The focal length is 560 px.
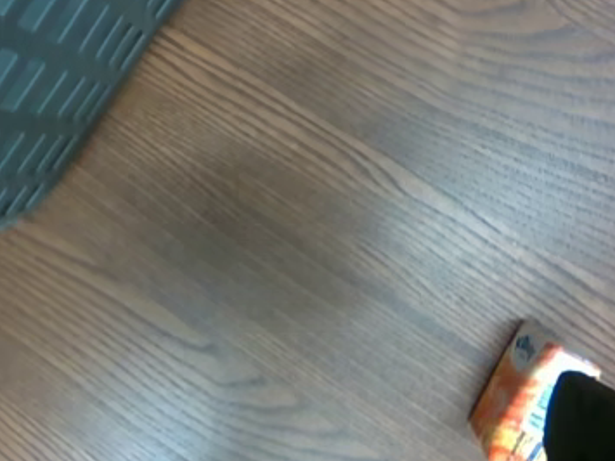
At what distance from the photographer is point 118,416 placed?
0.382 m

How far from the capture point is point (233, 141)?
36.1 centimetres

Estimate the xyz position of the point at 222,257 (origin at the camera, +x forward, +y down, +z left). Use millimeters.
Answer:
(368, 18, 57)

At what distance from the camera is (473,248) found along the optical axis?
0.359m

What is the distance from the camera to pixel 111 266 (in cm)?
37.3

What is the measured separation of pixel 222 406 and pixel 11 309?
0.540ft

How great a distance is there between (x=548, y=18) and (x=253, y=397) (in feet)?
0.976

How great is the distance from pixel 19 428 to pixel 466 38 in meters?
0.400

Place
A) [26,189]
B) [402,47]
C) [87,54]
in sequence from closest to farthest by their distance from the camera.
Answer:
1. [87,54]
2. [26,189]
3. [402,47]

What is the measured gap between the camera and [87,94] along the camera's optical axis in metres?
0.308

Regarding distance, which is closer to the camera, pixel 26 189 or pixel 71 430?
pixel 26 189

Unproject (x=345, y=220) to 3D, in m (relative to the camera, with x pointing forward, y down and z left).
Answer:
(0.362, -0.006, -0.023)

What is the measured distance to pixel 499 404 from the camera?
33.1 cm

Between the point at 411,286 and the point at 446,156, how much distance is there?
83mm

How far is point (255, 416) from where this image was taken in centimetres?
37.6

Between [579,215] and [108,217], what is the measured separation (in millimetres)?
296

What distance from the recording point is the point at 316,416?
37.4 cm

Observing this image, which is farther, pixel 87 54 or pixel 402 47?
pixel 402 47

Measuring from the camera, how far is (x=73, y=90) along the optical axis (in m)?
0.288

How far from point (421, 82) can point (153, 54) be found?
0.173 meters

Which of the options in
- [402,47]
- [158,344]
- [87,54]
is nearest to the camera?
[87,54]

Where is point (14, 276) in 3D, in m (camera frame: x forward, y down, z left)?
(0.377, 0.033, 0.207)

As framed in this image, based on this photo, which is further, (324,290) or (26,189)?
(324,290)
